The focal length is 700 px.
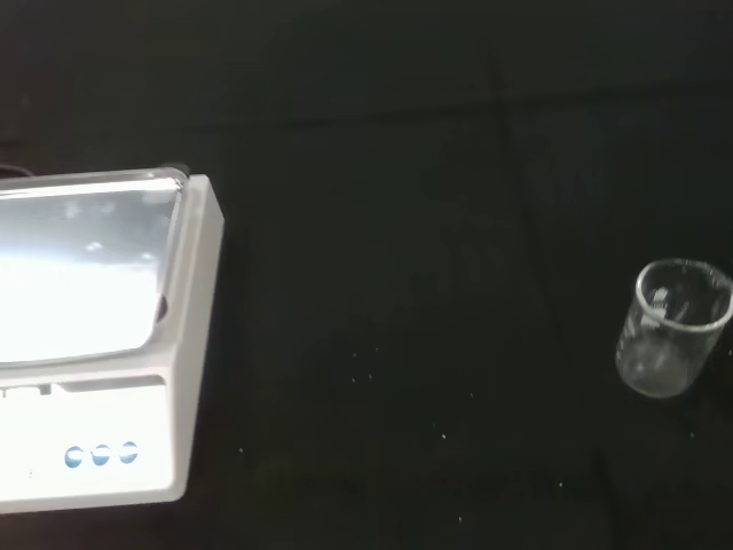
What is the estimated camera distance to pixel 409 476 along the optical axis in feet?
1.378

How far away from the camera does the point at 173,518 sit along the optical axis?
414mm

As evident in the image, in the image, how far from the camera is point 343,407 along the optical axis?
45.3 cm

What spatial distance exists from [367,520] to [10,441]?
0.209m

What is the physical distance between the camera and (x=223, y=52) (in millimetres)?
731

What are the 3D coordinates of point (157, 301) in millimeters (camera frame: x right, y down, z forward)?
(-132, 16, 437)

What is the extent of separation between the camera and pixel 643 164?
58.1 cm

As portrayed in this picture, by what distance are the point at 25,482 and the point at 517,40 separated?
1.912ft

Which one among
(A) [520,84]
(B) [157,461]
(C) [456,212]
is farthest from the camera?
(A) [520,84]

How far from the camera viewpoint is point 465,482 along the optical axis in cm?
41.5

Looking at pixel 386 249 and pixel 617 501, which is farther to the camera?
pixel 386 249

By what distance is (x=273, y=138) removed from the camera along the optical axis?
2.085ft

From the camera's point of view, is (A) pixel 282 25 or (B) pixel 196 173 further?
(A) pixel 282 25

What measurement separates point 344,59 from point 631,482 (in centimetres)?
48.8

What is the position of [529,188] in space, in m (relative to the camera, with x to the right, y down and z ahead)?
(0.130, -0.072, 0.572)

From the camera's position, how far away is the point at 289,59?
71.5 cm

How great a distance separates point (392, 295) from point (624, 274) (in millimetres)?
168

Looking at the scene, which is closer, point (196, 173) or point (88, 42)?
point (196, 173)

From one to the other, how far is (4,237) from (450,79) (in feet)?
1.357

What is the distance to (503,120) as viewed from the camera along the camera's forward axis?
630 mm

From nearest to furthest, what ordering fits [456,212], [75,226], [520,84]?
[75,226], [456,212], [520,84]

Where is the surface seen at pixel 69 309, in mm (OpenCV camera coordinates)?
(-186, 21, 437)

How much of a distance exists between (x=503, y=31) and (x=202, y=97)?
0.312 m
